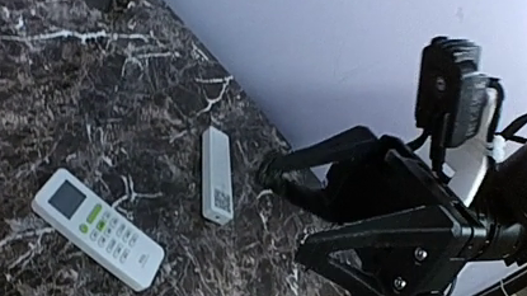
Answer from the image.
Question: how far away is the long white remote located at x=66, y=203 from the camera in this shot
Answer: approx. 0.394 meters

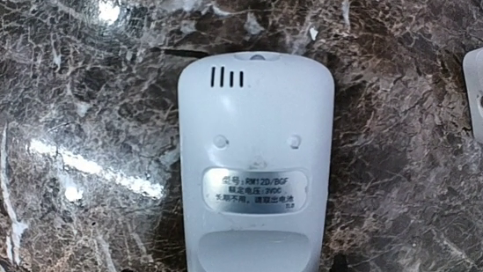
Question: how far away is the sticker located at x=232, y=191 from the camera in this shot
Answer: approx. 0.079 meters

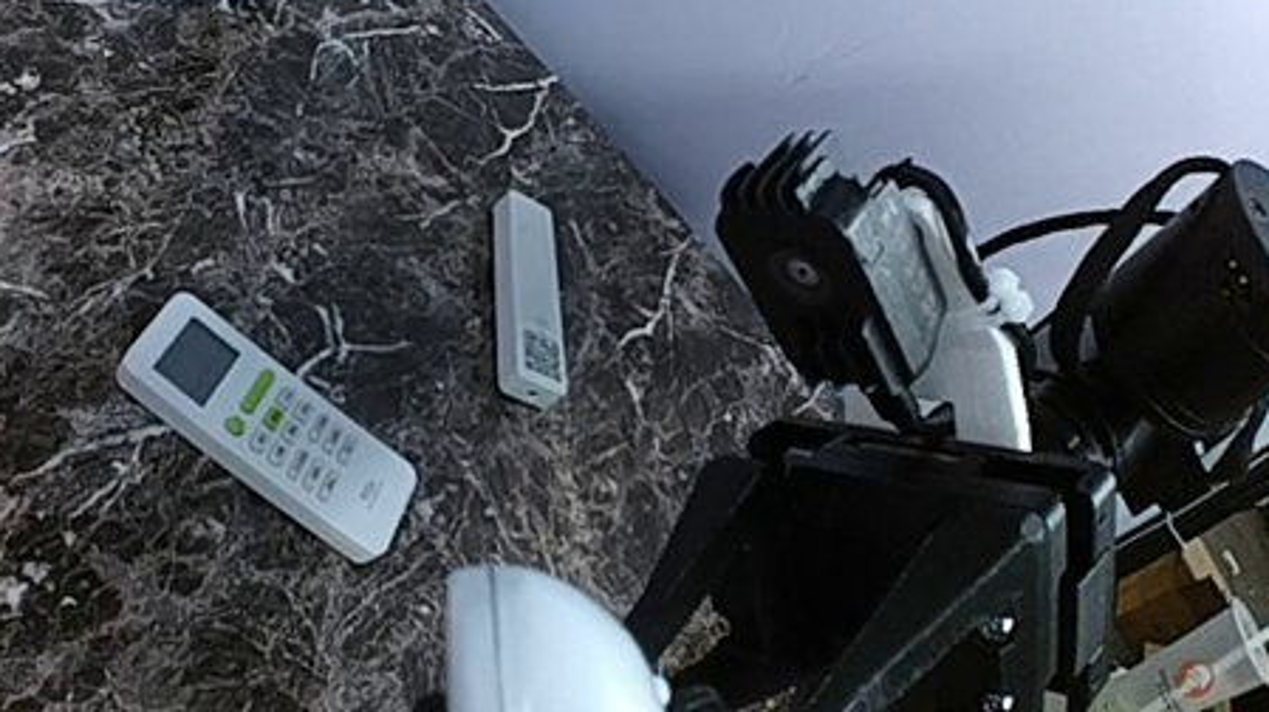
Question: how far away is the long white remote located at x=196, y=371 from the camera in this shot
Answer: approx. 0.388 meters

